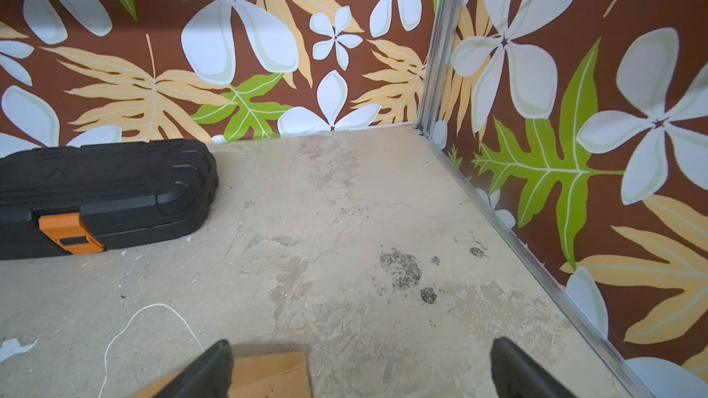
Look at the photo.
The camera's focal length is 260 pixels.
1. Is the orange latch at pixel x=63, y=227 left or right of the gripper, and by how much?
12.8 inches to the left.
2. With respect to the gripper, is the black case at pixel x=138, y=190 located on the left or on the right?
Left.
3. What's the forward offset of the orange latch at pixel x=63, y=227 from the fingertips along the tool axis?
7.0 inches.
4. Quick check: fingertips to the black case at pixel x=138, y=190, along the approach axis, how far?
8.4 inches.
